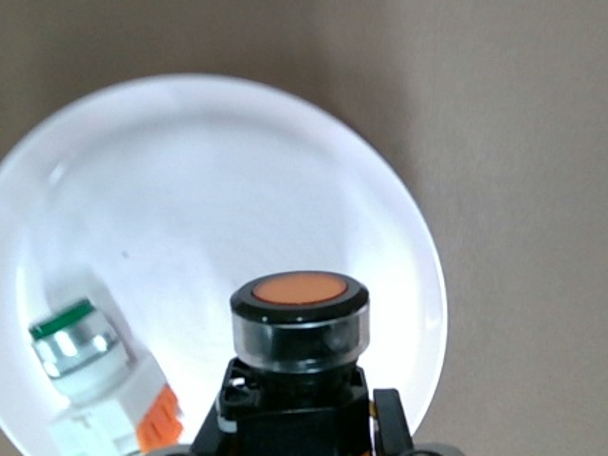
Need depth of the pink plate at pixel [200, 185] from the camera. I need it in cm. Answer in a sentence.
The pink plate at pixel [200, 185] is at a depth of 22 cm.
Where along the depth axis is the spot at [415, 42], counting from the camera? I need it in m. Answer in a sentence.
The spot at [415, 42] has a depth from the camera of 0.20 m.
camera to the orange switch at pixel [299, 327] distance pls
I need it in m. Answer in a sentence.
Along the camera's viewing axis, the orange switch at pixel [299, 327] is 0.12 m out.
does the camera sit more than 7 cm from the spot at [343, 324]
yes
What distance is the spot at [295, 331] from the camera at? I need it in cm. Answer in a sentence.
In camera coordinates, the spot at [295, 331] has a depth of 12 cm.
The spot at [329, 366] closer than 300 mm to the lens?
yes
